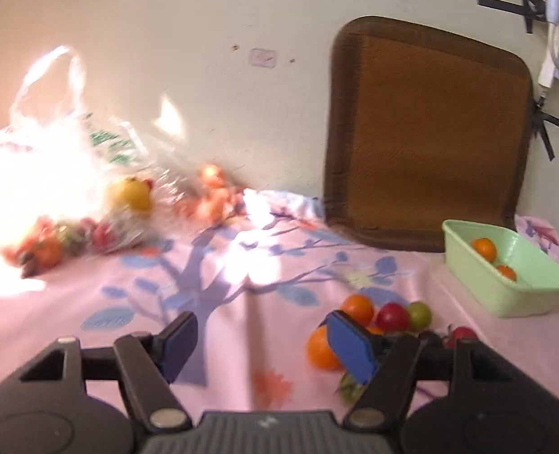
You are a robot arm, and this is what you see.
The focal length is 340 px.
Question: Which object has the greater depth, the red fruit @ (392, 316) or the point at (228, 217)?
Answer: point at (228, 217)

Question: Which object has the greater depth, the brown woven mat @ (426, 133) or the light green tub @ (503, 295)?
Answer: brown woven mat

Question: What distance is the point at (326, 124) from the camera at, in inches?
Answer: 17.7

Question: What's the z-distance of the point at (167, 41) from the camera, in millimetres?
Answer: 372

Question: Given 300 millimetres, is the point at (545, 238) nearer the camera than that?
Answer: no

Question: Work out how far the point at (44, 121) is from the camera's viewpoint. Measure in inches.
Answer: 9.8

